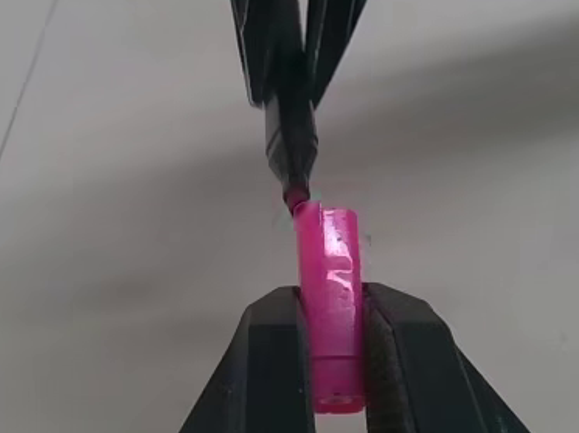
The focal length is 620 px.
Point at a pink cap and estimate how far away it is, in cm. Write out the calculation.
Location: (325, 228)
Opposite edges: (324, 208), (344, 412)
Apparent size = √((344 - 324)² + (412 - 208)²) = 205 px
Actual size ≈ 3.3 cm
Depth = focal length · actual size / apparent size = 620 · 3.3 / 205 = 10.0 cm
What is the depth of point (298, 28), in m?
0.118
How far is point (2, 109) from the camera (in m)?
0.337
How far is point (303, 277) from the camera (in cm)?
9.7
